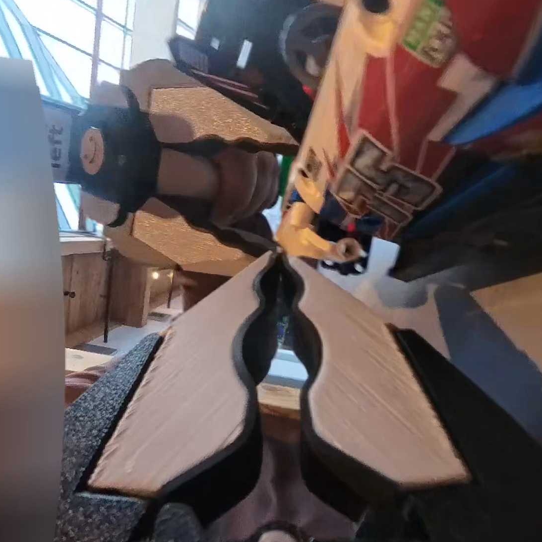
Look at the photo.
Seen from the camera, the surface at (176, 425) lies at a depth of 7.2 centimetres.
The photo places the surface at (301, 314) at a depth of 10.3 centimetres.
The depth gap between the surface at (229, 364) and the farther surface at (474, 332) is 3.9 centimetres.
